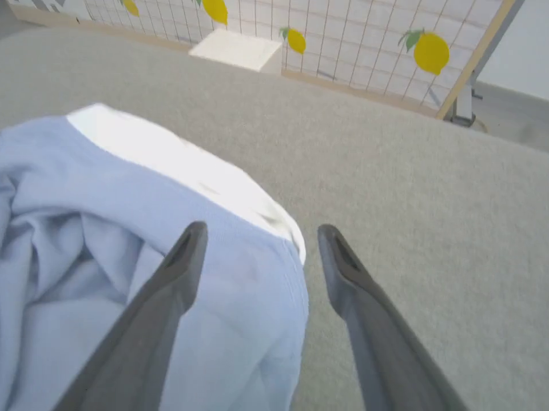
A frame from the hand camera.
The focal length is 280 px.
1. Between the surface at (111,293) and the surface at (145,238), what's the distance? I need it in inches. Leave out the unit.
1.5
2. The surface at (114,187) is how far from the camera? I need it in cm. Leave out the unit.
16.8
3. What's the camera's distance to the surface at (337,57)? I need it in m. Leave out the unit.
0.765
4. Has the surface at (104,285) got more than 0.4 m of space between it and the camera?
no
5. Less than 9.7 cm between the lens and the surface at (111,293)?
no
